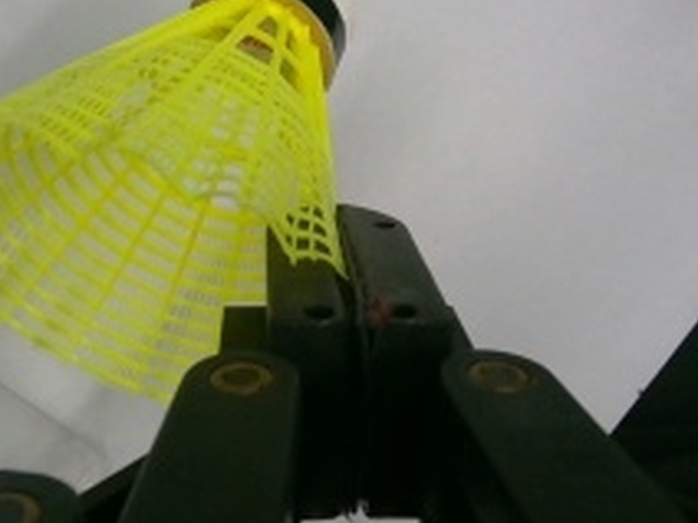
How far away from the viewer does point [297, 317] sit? About 0.088m.
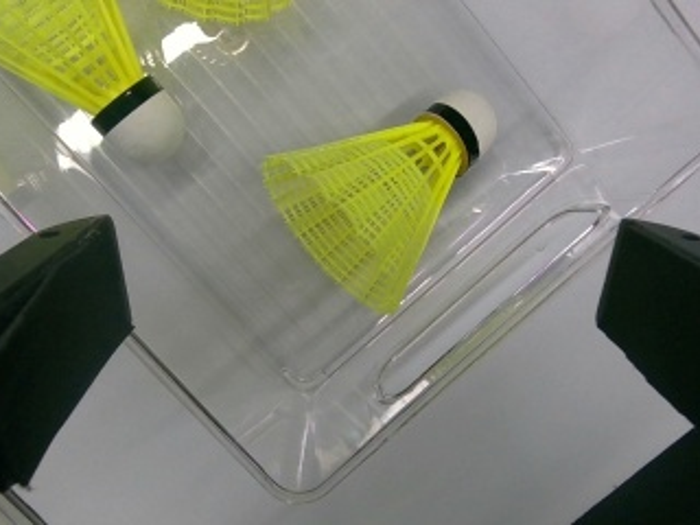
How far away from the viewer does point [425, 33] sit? About 0.186m.
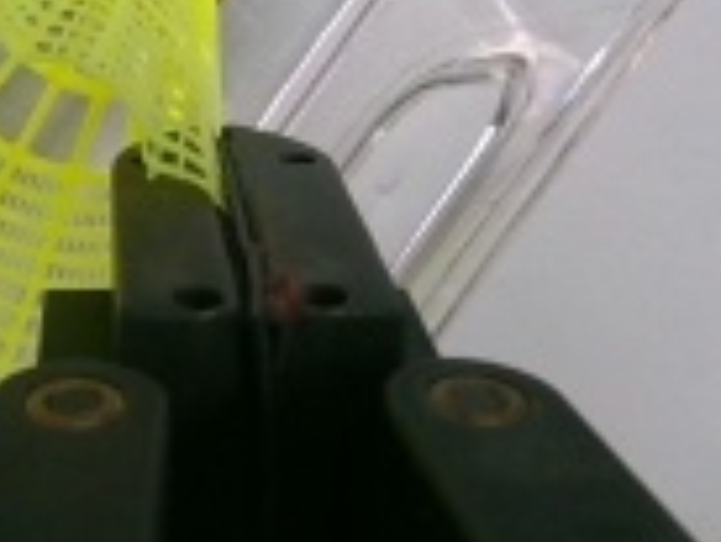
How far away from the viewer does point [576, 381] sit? About 0.198m.
